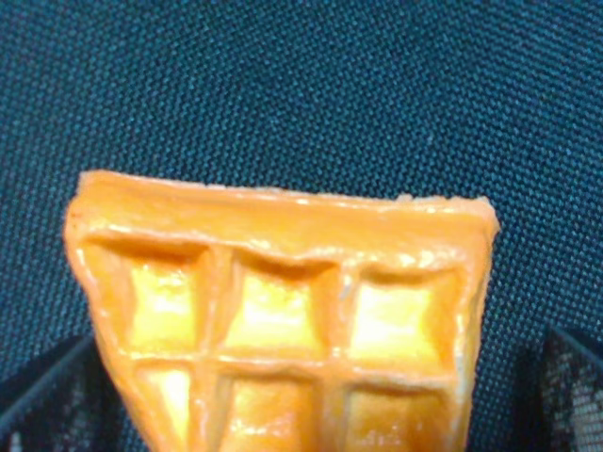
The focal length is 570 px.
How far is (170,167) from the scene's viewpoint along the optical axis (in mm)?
131

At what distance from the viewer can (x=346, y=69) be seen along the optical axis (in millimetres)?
131

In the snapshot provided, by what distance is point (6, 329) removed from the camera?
13.2 cm

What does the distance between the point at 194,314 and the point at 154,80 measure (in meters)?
0.057

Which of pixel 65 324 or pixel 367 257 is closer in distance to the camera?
pixel 367 257

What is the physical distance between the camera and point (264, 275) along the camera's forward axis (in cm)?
10.4

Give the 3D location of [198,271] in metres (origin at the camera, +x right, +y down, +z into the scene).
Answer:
(-0.019, 0.008, 0.102)

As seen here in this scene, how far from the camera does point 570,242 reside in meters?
0.134

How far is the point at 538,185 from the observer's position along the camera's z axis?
0.134m

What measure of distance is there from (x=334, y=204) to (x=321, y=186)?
25mm

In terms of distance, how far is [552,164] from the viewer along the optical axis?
0.133 m

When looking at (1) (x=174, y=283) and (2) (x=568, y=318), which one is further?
(2) (x=568, y=318)

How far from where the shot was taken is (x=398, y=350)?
0.342 feet

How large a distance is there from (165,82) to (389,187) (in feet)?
0.185

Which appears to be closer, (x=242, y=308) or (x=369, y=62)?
(x=242, y=308)

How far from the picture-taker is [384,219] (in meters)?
0.107

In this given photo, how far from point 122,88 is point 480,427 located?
0.374ft

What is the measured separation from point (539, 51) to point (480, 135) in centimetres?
2.3

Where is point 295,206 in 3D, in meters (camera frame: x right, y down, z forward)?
(-0.002, -0.004, 0.107)

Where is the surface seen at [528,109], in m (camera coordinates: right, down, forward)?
(0.051, -0.027, 0.132)
